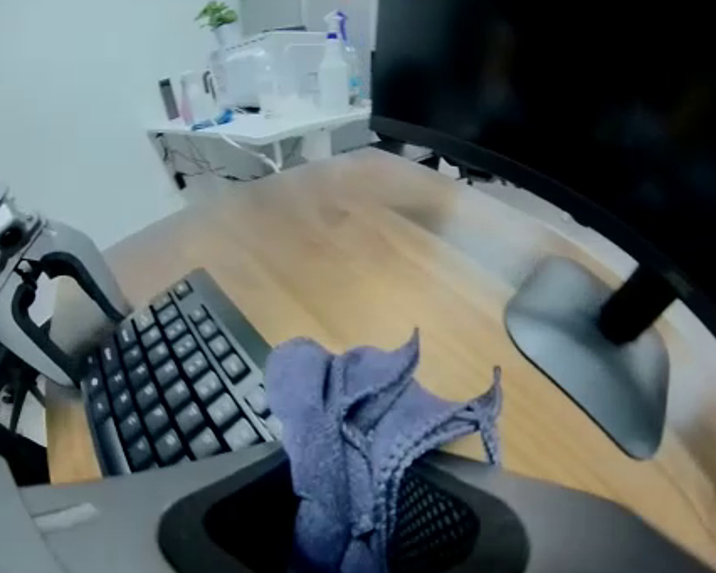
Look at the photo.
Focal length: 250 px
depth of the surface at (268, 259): 251 mm
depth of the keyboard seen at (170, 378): 135 mm
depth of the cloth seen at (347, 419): 86 mm
